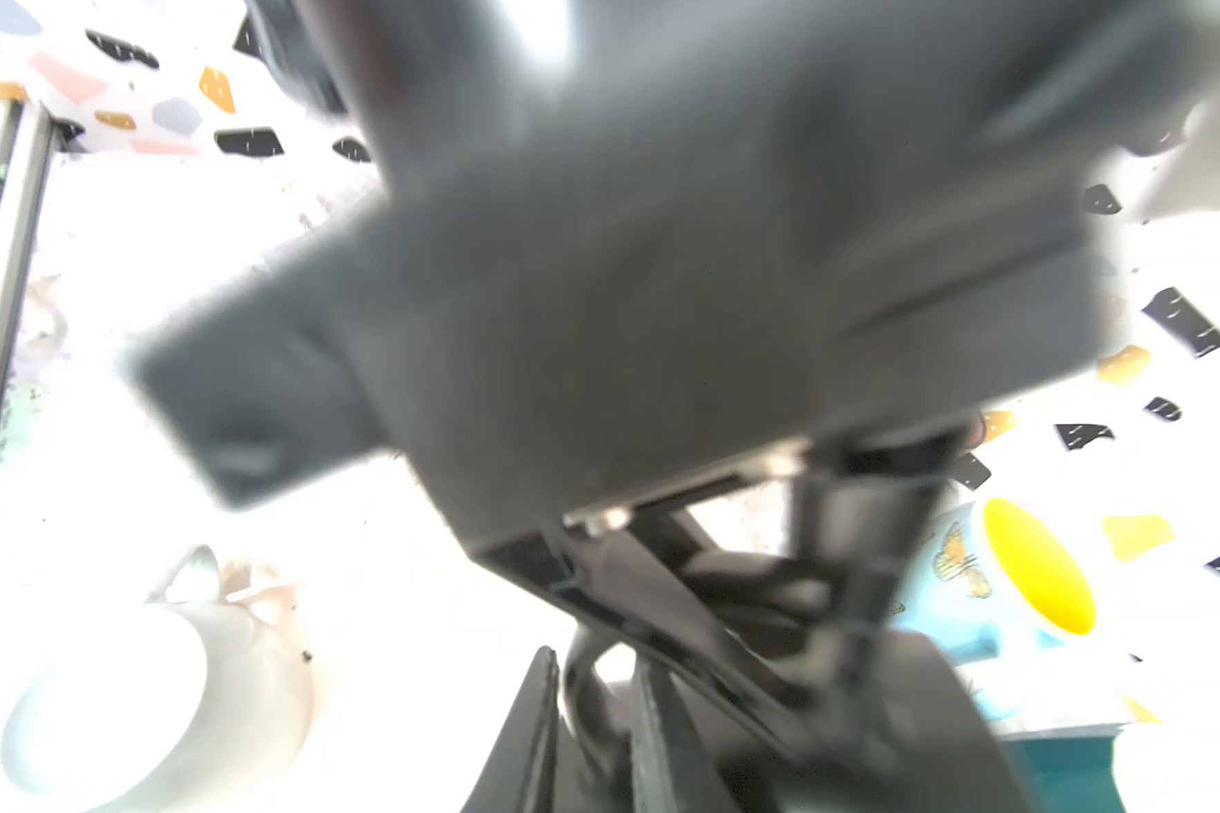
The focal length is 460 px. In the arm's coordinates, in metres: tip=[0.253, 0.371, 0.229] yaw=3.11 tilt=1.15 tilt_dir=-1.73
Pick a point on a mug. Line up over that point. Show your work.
Mug: pixel (168, 711)
Spot straight below the gripper: (591, 667)
Offset right in the picture ≈ -0.112 m
Offset up in the picture ≈ 0.000 m
Picture right, in the arm's axes = (cos(yaw), sin(yaw)) = (cos(3.11), sin(3.11)) = (-1.000, 0.032)
Picture up, in the arm's axes = (-sin(yaw), cos(yaw)) = (-0.032, -1.000)
Move = offset right · picture right + offset up · picture up = -0.112 · (-1.000, 0.032) + 0.000 · (-0.032, -1.000) = (0.112, -0.004) m
Target = tip + move = (0.253, 0.371) + (0.112, -0.004) = (0.365, 0.367) m
Length of the move = √(0.112² + (-0.004)²) = 0.112 m
Lined up already (within 0.02 m)? 0.112 ≥ 0.02, so no
